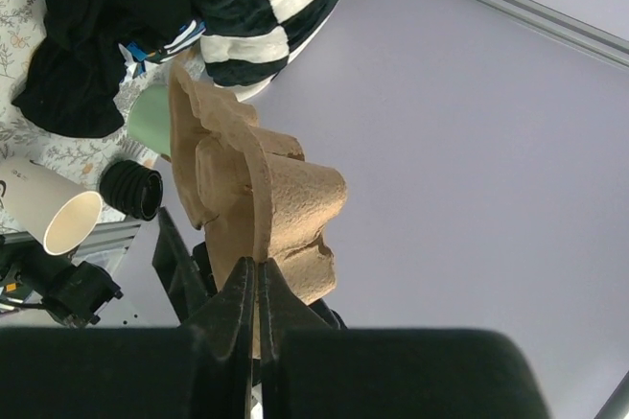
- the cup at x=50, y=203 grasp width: 6.8 centimeters
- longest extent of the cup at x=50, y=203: 12.8 centimeters
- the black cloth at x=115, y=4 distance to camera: 43.3 centimeters
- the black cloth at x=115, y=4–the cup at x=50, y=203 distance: 22.6 centimeters
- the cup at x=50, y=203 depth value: 45.2 centimeters
